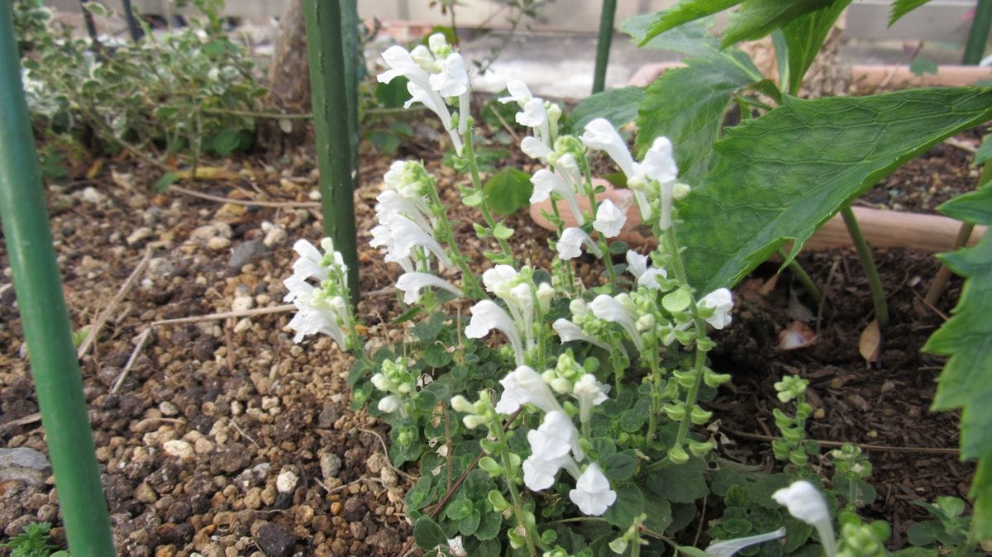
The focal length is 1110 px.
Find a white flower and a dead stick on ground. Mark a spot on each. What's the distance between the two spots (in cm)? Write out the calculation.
White flower: at (420, 283), depth ~ 33.7 cm
Dead stick on ground: at (839, 443), depth ~ 36.3 cm
Difference in the image plane ~ 14.5 cm
Depth difference = 36.3 - 33.7 = 2.6 cm
Total distance = sqrt(difference in the image plane**2 + depth difference**2) = sqrt(14.5**2 + 2.6**2) = 14.7 cm
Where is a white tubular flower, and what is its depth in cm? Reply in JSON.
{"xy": [741, 543], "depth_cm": 29.1}
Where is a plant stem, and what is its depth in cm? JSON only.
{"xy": [479, 188], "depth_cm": 31.8}
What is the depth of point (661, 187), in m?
0.264
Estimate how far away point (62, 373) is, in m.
0.246
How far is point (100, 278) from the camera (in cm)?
46.8
